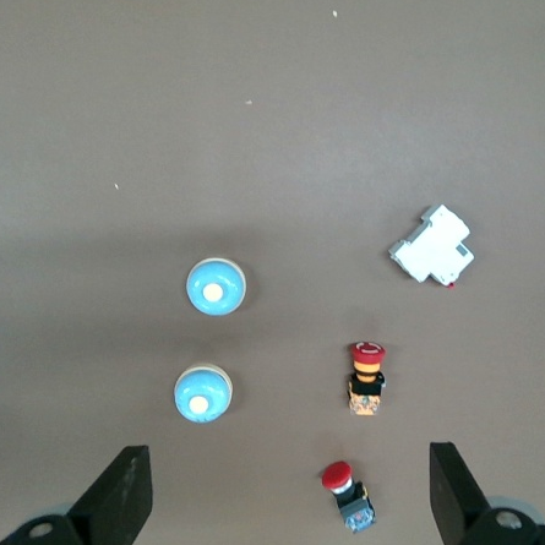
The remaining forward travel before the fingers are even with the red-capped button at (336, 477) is 36.6 centimetres.
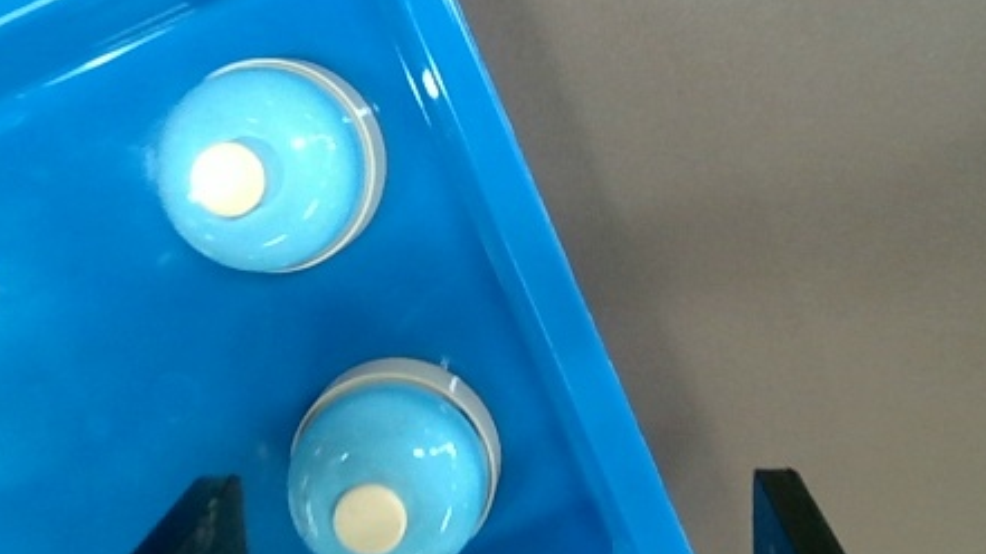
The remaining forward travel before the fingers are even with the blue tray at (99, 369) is 11.7 centimetres.
